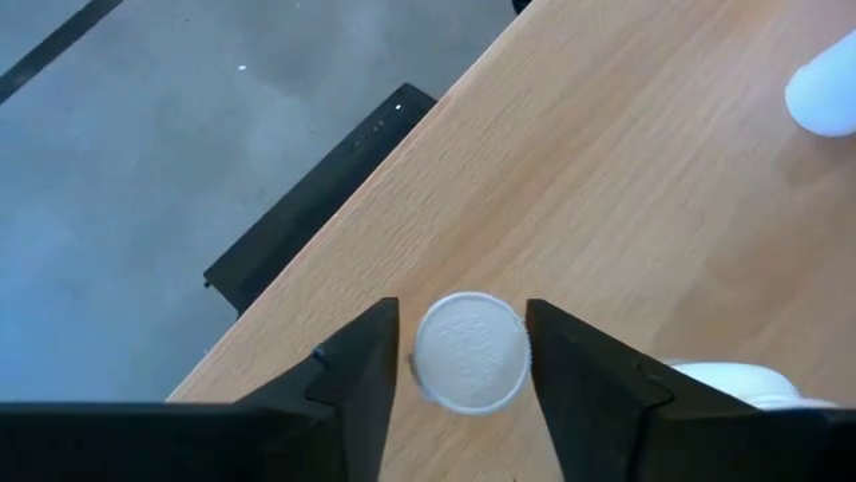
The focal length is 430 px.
Suppose the small white bottle near (821, 86) is slid to the right in the camera's view while the gripper stays still. Relative to the gripper, is the small white bottle near (821, 86) moving toward it or away from it? away from it
Would sliding the small white bottle near (821, 86) rightward in the image start closing the horizontal gap to the white cap near (471, 359)? no
Would an on-camera flash light the small white bottle near (821, 86) less strongly than the white cap near (471, 359)? yes
In a nearest-first ordering of the small white bottle near (821, 86) and the white cap near (471, 359) by distance from the camera, would placing the white cap near (471, 359) second be wrong or correct? wrong
